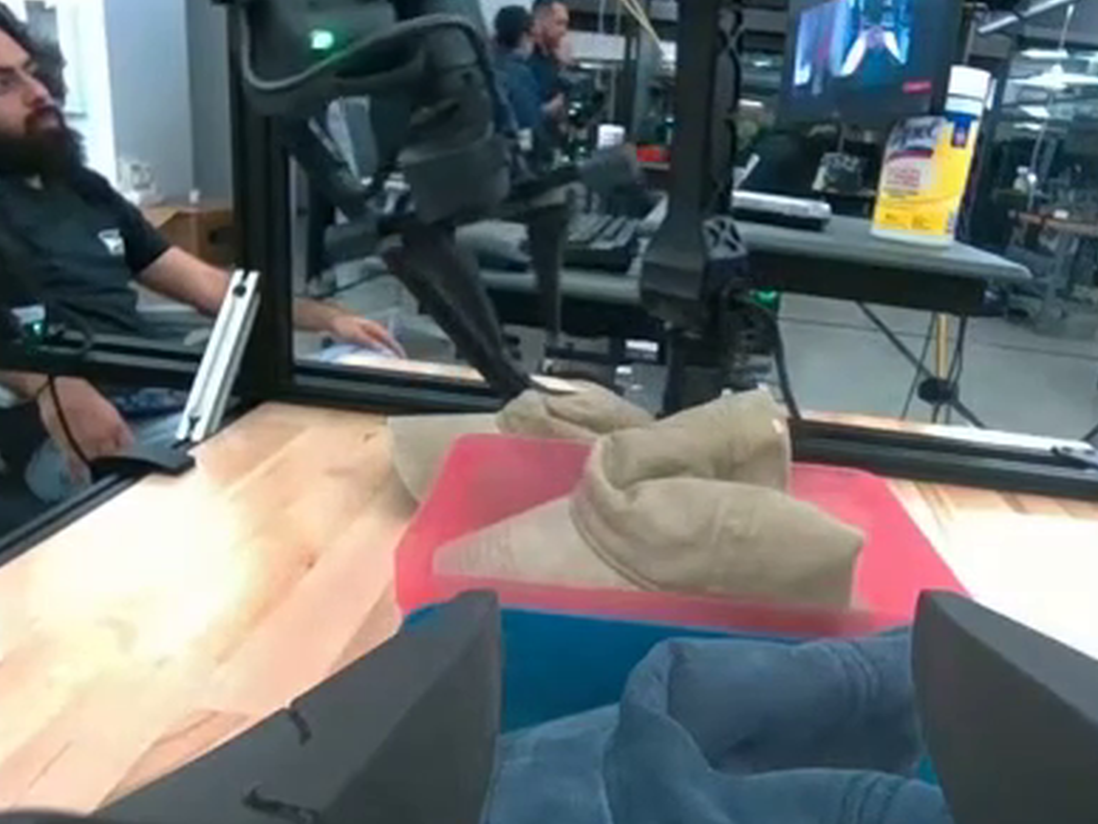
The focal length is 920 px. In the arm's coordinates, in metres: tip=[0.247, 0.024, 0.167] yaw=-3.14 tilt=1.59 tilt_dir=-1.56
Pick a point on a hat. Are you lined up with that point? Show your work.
Hat: pixel (677, 522)
Going straight down, the gripper lands: below the image
Offset right in the image ≈ 0.019 m
Offset up in the image ≈ 0.271 m
Image right, in the arm's axes = (cos(yaw), sin(yaw)) = (cos(-3.14), sin(-3.14)) = (-1.000, -0.002)
Image up, in the arm's axes = (-sin(yaw), cos(yaw)) = (0.002, -1.000)
Move = offset right * image right + offset up * image up = 0.019 * (-1.000, -0.002) + 0.271 * (0.002, -1.000) = (-0.018, -0.271) m
Target = tip + move = (0.247, 0.024) + (-0.018, -0.271) = (0.229, -0.247) m
Distance to move = sqrt((-0.018)^2 + (-0.271)^2) = 0.272 m
Lined up (within 0.02 m)? 0.272 >= 0.02, so no
